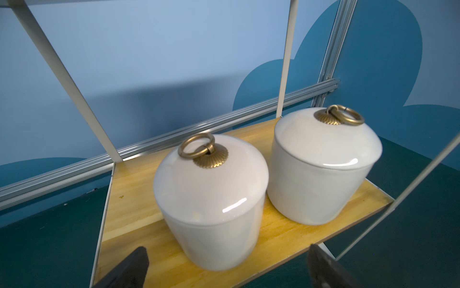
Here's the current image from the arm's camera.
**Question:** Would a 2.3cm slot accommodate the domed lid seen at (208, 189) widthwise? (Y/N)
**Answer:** N

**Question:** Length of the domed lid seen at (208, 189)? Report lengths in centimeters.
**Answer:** 7.1

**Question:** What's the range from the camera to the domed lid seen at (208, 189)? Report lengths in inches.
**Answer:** 3.4

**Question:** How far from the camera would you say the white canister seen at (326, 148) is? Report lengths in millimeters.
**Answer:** 105

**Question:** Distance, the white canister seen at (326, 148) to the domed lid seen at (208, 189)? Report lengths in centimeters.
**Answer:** 8.0

